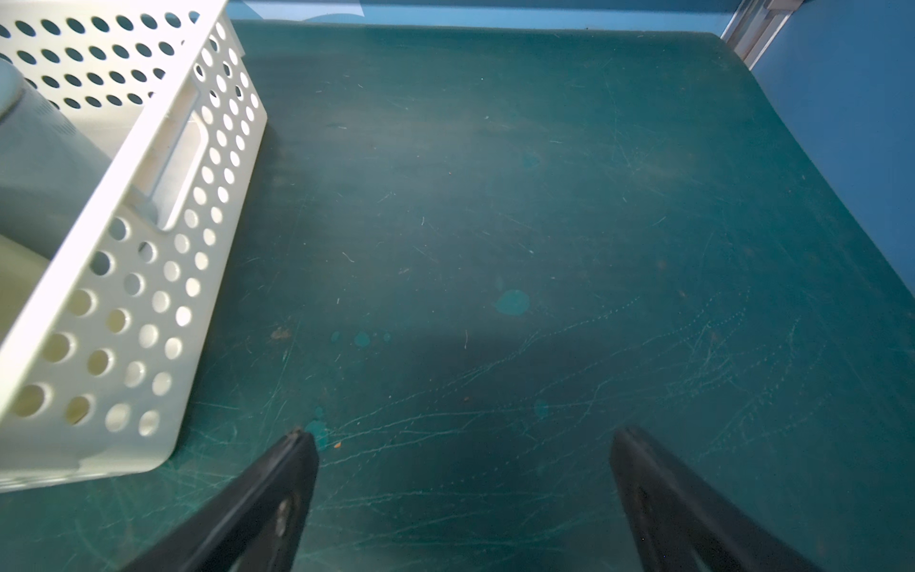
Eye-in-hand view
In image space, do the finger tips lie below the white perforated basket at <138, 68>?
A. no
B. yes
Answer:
B. yes
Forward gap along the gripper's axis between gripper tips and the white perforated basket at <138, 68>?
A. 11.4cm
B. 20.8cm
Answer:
B. 20.8cm
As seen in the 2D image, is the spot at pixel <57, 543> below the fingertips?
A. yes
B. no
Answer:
A. yes
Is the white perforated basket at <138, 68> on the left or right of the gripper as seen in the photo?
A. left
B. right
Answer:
A. left
